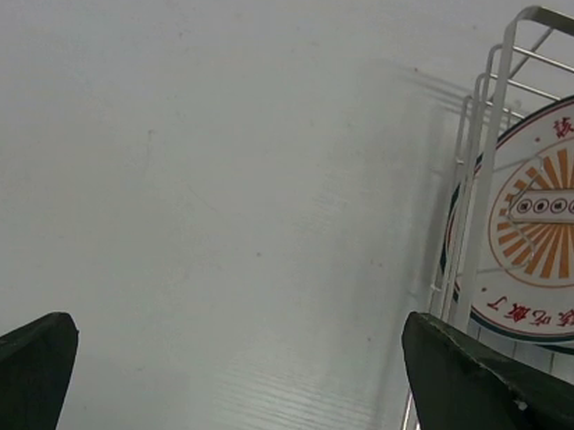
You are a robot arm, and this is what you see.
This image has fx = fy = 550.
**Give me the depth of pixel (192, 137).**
~41.6 cm.

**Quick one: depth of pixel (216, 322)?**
~37.1 cm.

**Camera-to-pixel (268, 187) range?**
~41.5 cm.

